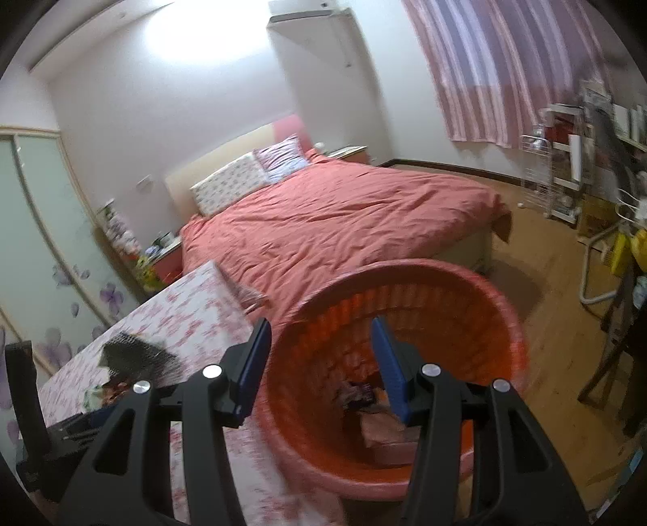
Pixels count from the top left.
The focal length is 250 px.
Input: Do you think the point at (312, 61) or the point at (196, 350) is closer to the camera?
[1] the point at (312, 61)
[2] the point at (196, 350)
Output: 2
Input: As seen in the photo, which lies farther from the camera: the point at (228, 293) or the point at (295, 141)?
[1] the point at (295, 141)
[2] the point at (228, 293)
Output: 1
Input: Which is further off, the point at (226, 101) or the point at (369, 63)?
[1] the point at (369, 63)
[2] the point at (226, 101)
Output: 1
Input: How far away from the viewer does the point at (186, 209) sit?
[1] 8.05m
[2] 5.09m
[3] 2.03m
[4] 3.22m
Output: 3
